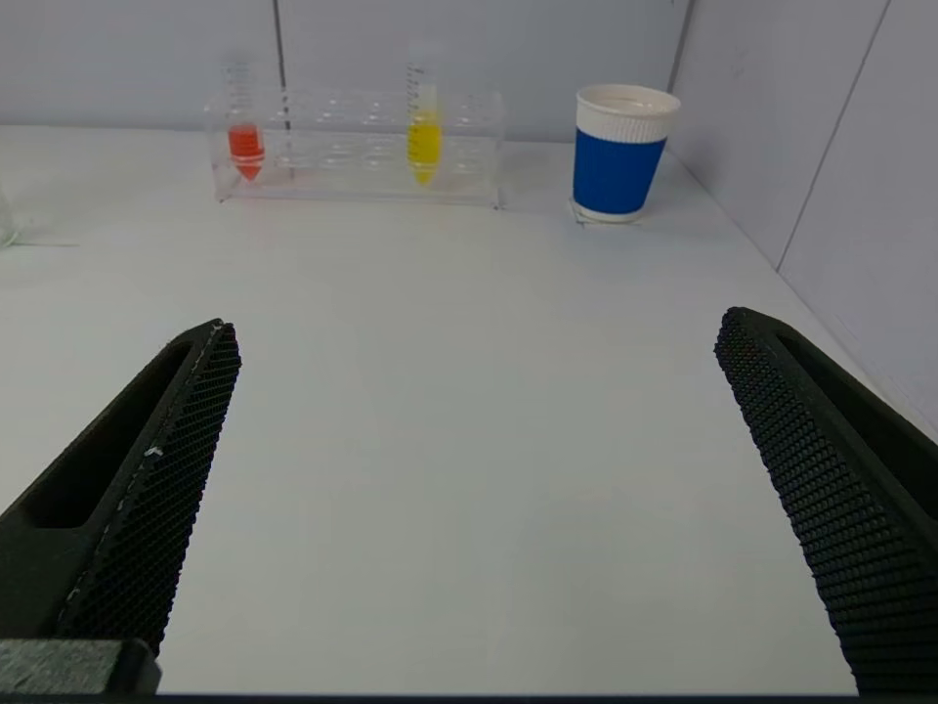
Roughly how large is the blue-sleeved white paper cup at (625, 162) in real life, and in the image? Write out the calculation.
Actual size ≈ 10.8 cm
Opposite edges: (622, 221), (629, 85)
Size in pixels = √((629 - 622)² + (221 - 85)²) = 136 px
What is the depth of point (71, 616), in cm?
6.7
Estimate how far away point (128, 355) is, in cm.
35.6
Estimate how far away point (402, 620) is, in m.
0.234
